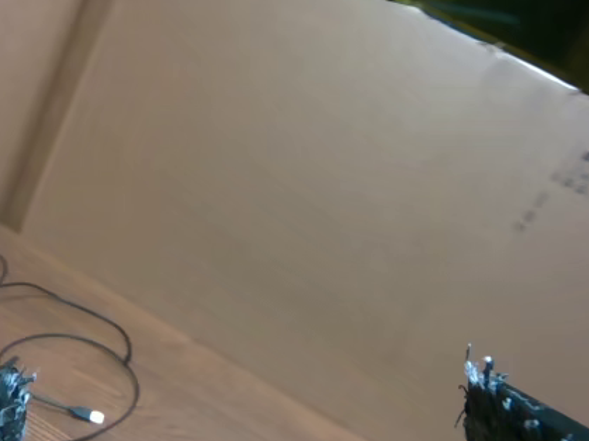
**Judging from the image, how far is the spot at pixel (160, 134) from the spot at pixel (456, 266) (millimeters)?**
616 millimeters.

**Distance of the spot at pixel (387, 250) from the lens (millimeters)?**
877 millimeters.

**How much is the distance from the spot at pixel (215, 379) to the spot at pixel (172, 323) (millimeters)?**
169 millimeters.

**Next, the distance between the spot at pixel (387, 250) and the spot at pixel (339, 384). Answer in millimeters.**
296 millimeters.

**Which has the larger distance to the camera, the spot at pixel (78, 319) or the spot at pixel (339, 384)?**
The spot at pixel (339, 384).

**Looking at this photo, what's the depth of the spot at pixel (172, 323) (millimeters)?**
955 millimeters.

